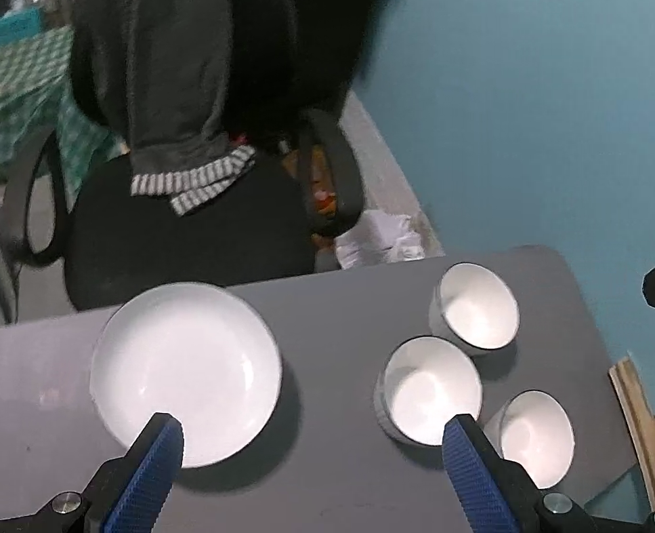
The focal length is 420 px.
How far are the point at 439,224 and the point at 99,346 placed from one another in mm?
765

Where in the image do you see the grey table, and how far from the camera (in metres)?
(300, 515), 0.333 metres

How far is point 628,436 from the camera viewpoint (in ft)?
1.503

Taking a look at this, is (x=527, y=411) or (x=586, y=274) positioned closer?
(x=527, y=411)

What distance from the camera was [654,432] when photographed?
431mm

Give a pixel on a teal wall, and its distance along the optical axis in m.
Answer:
[584, 54], 0.471 m

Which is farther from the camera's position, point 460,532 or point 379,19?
point 379,19

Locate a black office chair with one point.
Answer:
(192,217)

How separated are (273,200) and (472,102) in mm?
436

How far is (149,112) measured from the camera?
2.355 feet

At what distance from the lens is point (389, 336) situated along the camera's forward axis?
45.6 centimetres

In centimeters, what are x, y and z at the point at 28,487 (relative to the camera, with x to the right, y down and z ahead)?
(-28.2, 20.1, 27.5)

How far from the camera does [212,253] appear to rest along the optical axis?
0.711m

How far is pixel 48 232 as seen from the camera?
1.139 m

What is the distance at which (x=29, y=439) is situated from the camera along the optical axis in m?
0.300

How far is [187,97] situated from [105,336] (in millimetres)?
558

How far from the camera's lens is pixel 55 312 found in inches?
39.94

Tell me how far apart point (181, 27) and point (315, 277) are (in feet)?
1.746

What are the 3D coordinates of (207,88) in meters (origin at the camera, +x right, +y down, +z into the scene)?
(-0.226, -0.348, 0.730)

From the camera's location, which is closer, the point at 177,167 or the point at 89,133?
the point at 177,167
